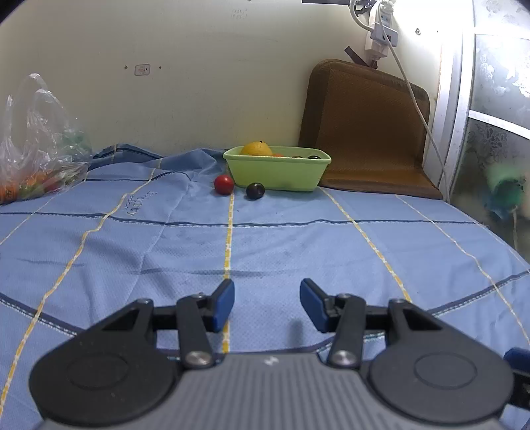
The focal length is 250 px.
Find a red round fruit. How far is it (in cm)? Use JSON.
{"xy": [224, 184], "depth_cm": 34.1}
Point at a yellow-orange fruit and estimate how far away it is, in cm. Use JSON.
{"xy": [256, 149], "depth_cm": 44.5}
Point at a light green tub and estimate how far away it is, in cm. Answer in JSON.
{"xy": [278, 172], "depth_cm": 36.5}
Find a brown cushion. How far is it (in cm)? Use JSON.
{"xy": [367, 132], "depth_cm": 51.3}
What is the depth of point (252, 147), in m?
0.45
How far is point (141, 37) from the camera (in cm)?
33.1
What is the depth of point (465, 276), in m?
0.22
